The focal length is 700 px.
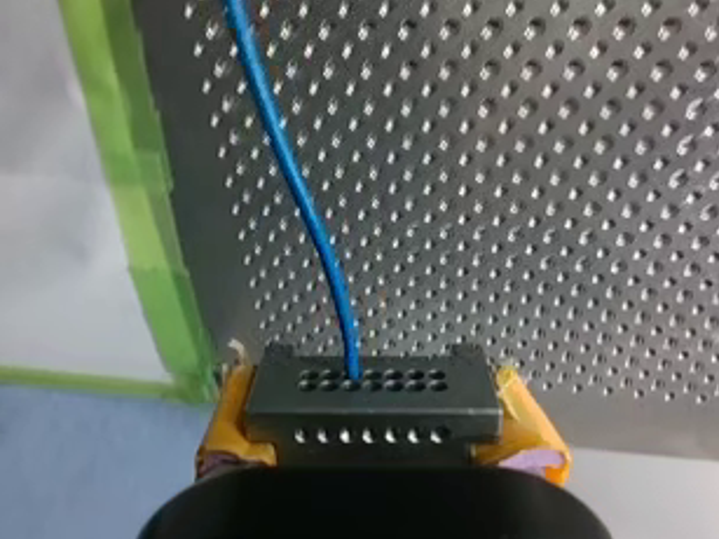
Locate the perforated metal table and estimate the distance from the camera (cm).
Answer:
(589, 202), 39.5 cm

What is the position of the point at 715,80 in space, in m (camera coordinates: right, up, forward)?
(0.169, 0.089, 0.339)

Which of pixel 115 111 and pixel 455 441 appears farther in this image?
pixel 115 111

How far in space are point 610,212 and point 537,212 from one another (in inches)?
1.54

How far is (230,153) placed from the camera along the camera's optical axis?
0.415 metres

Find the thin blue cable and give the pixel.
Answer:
(293, 186)

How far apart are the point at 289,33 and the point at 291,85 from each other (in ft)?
0.089

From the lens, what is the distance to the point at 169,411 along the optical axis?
0.610 meters

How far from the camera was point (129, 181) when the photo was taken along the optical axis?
1.453ft

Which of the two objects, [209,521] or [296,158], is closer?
[209,521]

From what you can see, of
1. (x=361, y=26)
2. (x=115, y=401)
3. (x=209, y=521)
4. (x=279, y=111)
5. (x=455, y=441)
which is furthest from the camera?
(x=115, y=401)

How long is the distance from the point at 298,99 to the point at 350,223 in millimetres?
86

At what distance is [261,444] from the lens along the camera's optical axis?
123 mm

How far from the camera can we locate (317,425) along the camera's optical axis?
0.396ft

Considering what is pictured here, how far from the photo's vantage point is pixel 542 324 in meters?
0.459

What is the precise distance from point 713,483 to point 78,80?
52.1cm

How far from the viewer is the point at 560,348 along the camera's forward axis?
1.539ft

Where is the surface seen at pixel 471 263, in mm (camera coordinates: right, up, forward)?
(70, 4, 436)

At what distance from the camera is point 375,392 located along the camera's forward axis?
0.126 meters
